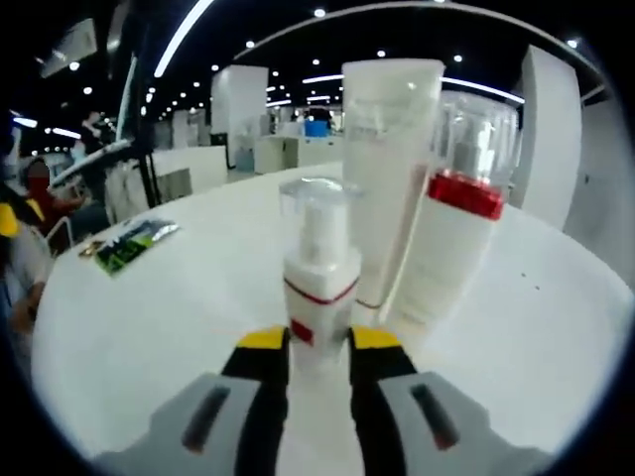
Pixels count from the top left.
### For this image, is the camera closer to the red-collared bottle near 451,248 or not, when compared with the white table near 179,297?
yes

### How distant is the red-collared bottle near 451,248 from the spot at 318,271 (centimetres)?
5.8

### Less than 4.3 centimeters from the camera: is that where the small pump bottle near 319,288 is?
no

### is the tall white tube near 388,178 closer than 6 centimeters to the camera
no

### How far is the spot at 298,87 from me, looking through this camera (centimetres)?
443.1

